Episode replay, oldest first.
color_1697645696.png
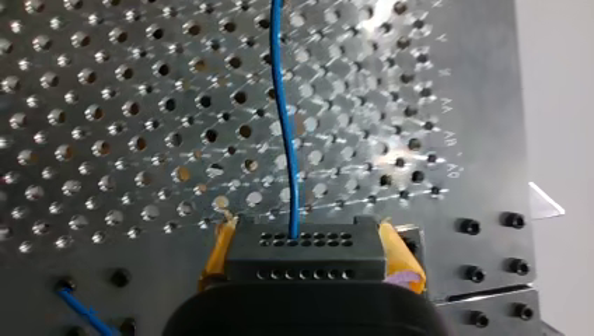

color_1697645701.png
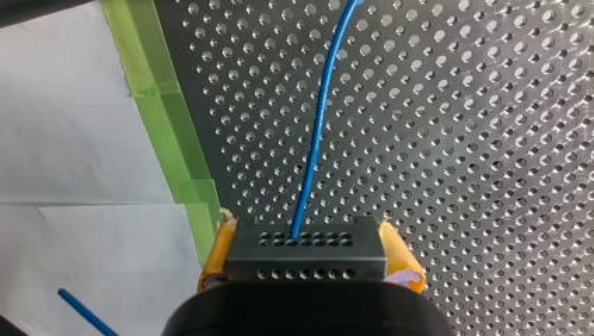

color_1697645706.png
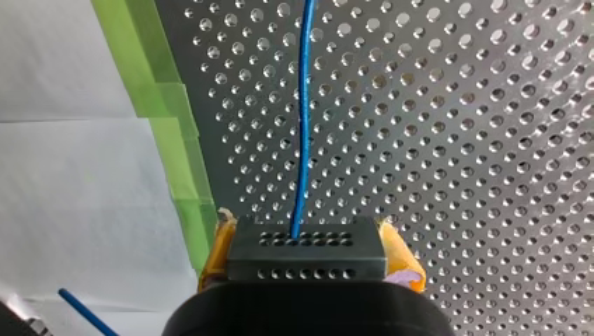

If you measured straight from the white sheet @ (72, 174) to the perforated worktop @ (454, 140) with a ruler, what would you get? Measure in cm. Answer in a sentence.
That's roughly 35.1 cm.
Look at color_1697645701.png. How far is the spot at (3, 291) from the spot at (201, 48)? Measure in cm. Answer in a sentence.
It's about 47.7 cm.
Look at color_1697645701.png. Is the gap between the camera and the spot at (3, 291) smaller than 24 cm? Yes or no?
no
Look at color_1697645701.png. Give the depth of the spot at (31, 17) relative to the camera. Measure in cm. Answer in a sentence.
That's 39.5 cm.
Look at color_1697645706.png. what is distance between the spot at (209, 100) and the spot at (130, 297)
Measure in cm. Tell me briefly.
Close to 27.9 cm.
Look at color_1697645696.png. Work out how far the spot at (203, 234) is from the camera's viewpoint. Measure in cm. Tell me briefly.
About 24.8 cm.
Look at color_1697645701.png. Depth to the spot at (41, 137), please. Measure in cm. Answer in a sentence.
The depth is 45.5 cm.
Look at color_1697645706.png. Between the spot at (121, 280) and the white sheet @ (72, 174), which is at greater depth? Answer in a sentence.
The spot at (121, 280) is further.
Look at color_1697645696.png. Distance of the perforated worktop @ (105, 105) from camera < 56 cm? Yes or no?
yes
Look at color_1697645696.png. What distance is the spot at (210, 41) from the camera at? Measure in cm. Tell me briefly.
Looks like 23.9 cm.
